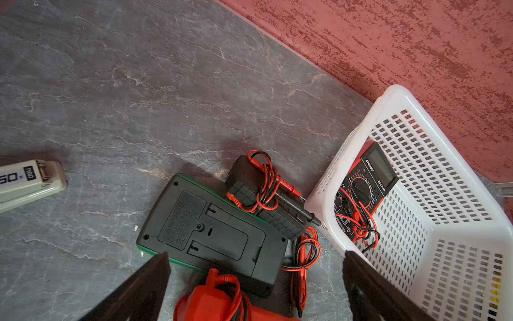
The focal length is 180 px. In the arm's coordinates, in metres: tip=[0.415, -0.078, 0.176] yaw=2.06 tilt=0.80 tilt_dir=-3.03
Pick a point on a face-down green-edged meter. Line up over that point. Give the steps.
Face-down green-edged meter: pixel (214, 230)
Going straight down, the gripper lands at: (215, 233)
Error right in the picture ≈ -0.001 m
Error up in the picture ≈ 0.004 m
Picture right, in the arm's axes = (cos(yaw), sin(yaw)) = (cos(2.06), sin(2.06)) = (-0.470, 0.883)
Picture up, in the arm's axes = (-sin(yaw), cos(yaw)) = (-0.883, -0.470)
Move = error right × picture right + error up × picture up = -0.001 × (-0.470, 0.883) + 0.004 × (-0.883, -0.470) = (-0.003, -0.003) m
New position = tip + move = (0.415, -0.078) + (-0.003, -0.003) = (0.412, -0.081) m
Length of the move = √((-0.003)² + (-0.003)²) = 0.004 m
Lined up before the move (within 0.02 m)? 0.004 < 0.02, so yes
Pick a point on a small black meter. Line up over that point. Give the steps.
Small black meter: pixel (239, 173)
Going straight down, the gripper lands at: (215, 233)
Error right in the picture ≈ 0.021 m
Error up in the picture ≈ 0.065 m
Picture right, in the arm's axes = (cos(yaw), sin(yaw)) = (cos(2.06), sin(2.06)) = (-0.470, 0.883)
Picture up, in the arm's axes = (-sin(yaw), cos(yaw)) = (-0.883, -0.470)
Move = error right × picture right + error up × picture up = 0.021 × (-0.470, 0.883) + 0.065 × (-0.883, -0.470) = (-0.067, -0.012) m
New position = tip + move = (0.415, -0.078) + (-0.067, -0.012) = (0.348, -0.090) m
Length of the move = √((-0.067)² + (-0.012)²) = 0.068 m
Lined up before the move (within 0.02 m)? 0.068 ≥ 0.02, so no
